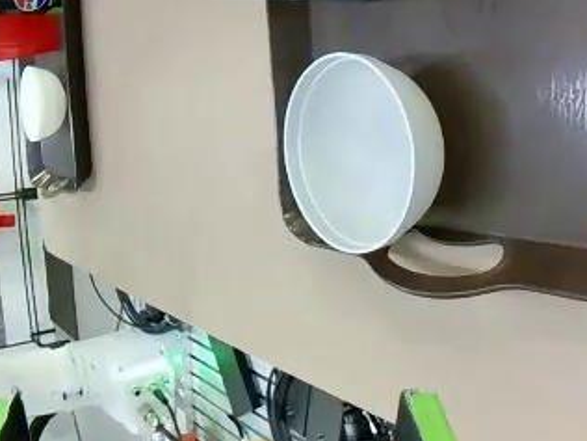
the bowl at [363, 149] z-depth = 427 mm
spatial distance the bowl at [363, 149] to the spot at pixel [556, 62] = 146 mm
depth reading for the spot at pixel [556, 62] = 314 mm
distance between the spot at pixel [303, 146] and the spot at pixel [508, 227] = 140 mm
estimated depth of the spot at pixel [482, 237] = 370 mm
